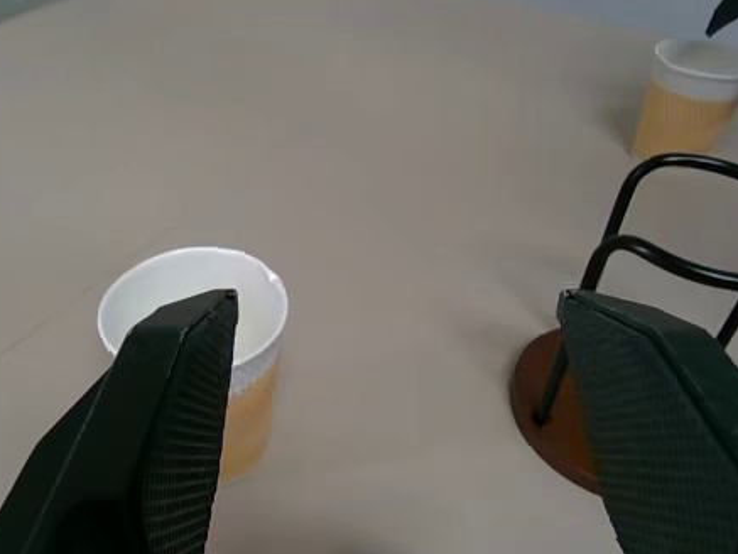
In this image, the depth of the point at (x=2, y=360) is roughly 315 mm.
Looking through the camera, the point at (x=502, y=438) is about 310 mm away.
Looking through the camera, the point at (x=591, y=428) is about 96 mm away.
